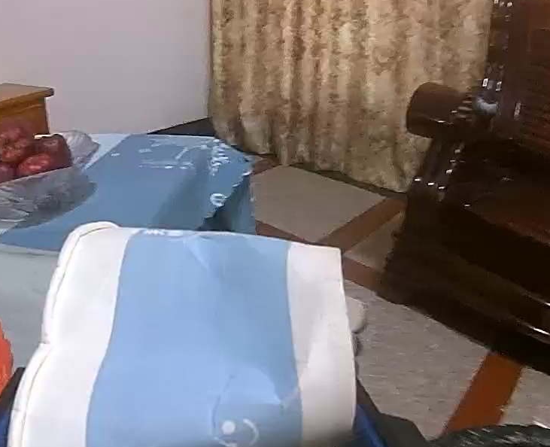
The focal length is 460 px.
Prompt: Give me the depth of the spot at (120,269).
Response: 0.107 m from the camera.

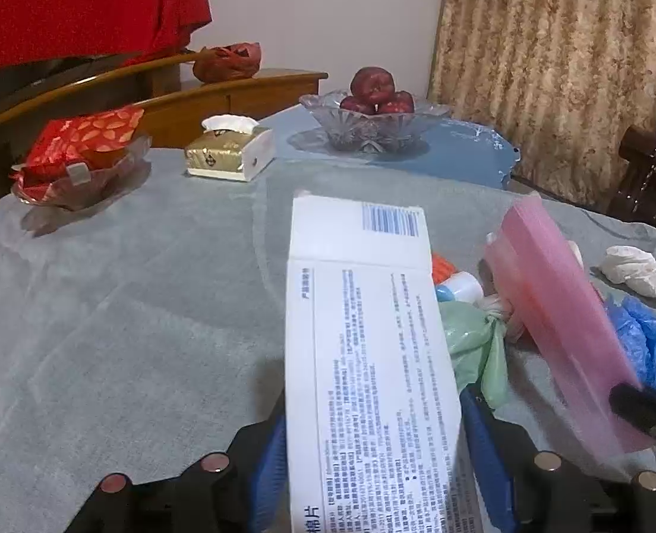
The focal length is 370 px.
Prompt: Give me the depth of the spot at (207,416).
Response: 0.202 m from the camera.

